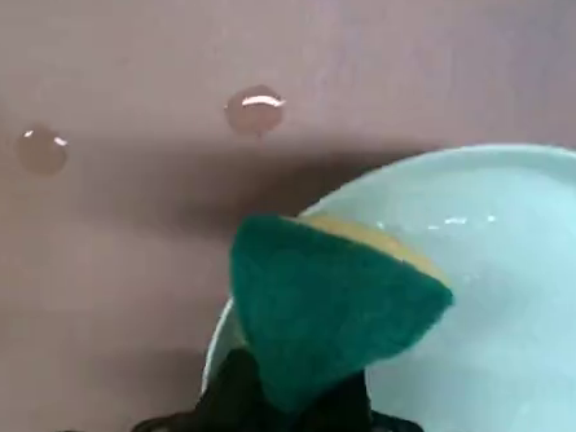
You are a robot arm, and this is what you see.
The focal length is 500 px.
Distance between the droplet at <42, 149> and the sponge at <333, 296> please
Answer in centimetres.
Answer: ~11.4 centimetres.
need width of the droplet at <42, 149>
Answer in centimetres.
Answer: ~1.7 centimetres.
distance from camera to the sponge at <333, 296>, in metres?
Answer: ~0.127 metres.
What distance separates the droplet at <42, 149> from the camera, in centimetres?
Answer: ~16.8 centimetres.
